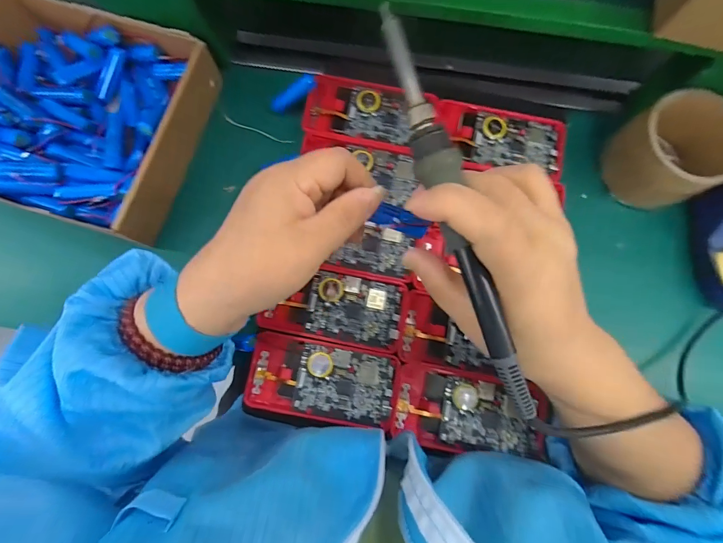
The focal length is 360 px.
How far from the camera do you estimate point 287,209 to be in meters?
0.188

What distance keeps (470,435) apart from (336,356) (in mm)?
127

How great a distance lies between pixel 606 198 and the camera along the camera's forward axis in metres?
0.351

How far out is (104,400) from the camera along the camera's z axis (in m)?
0.188

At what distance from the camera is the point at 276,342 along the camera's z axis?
30.7 centimetres

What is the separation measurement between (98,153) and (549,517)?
0.434 meters

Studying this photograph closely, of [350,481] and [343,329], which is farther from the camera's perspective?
[343,329]

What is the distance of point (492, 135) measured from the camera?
13.51 inches

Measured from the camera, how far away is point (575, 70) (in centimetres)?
35.7

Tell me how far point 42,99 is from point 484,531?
0.484 m

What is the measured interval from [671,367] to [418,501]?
0.897 feet

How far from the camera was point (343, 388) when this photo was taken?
0.301 m

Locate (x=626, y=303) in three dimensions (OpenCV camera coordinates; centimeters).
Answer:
(25.4, 3.0, 34.5)

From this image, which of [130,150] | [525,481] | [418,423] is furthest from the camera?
[130,150]

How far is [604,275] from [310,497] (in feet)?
1.094

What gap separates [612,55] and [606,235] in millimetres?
167

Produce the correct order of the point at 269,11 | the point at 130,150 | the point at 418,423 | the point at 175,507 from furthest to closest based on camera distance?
the point at 269,11 → the point at 130,150 → the point at 418,423 → the point at 175,507

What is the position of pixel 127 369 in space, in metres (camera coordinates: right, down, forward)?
(-0.117, 0.049, 0.180)

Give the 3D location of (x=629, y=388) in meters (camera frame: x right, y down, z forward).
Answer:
(0.163, 0.071, 0.219)

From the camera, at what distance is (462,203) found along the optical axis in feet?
0.507

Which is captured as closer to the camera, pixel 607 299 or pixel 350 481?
pixel 350 481

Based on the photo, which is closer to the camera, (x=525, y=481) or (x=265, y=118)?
(x=525, y=481)

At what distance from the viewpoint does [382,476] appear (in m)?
0.197
